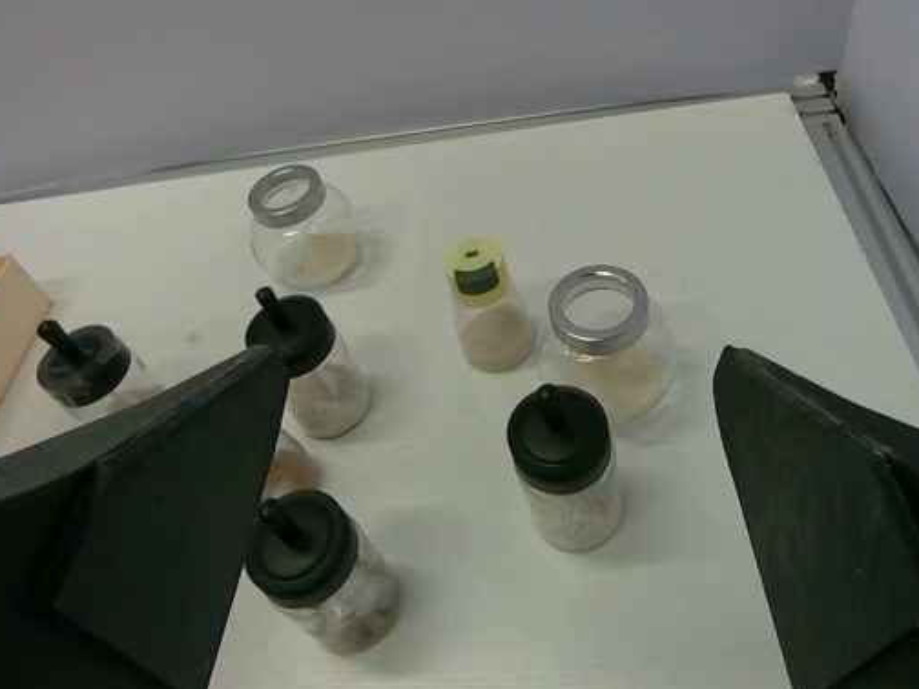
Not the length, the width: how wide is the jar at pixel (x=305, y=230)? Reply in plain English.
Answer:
It's about 9.7 centimetres across.
